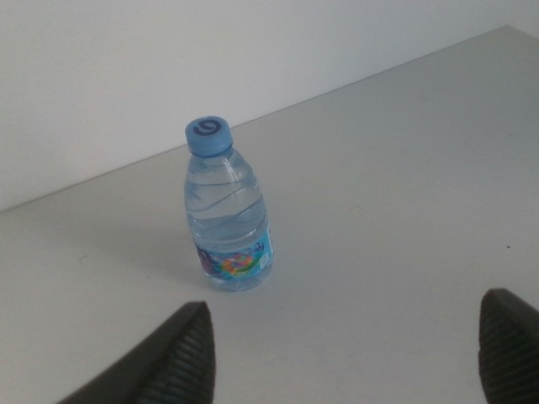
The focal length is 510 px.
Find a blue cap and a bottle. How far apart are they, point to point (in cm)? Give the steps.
Blue cap: pixel (208, 135), depth: about 36.6 cm
Bottle: pixel (228, 220), depth: about 40.3 cm
Difference in the image plane: about 6.3 cm
Depth difference = 40.3 - 36.6 = 3.7 cm
Distance = sqrt(difference in the image plane^2 + depth difference^2) = sqrt(6.3^2 + 3.7^2) = 7.3 cm
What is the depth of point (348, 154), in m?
0.61
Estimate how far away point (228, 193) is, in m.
0.39
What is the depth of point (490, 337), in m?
0.11
